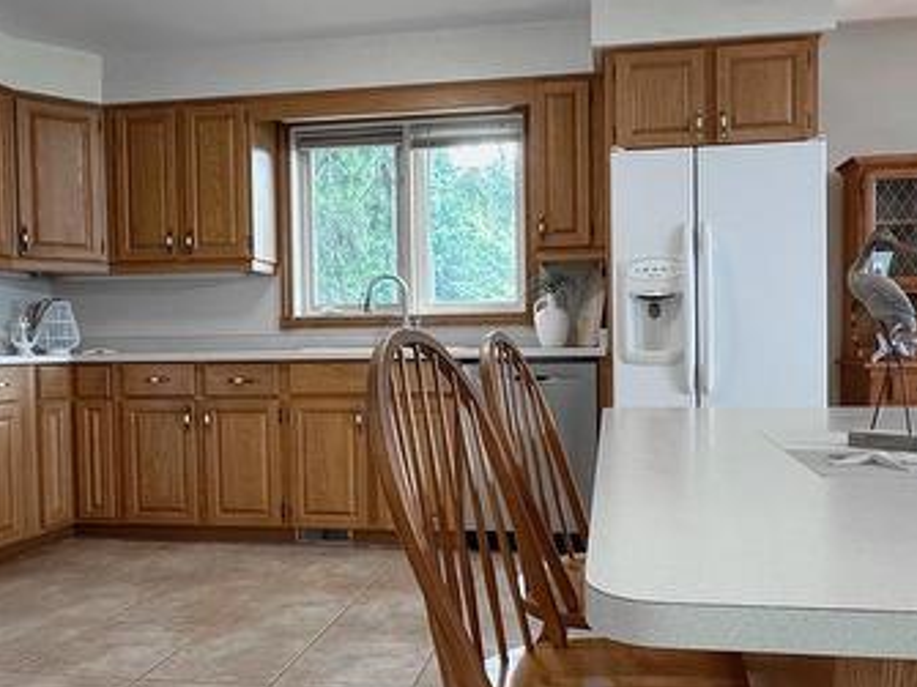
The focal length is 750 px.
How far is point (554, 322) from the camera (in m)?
3.660
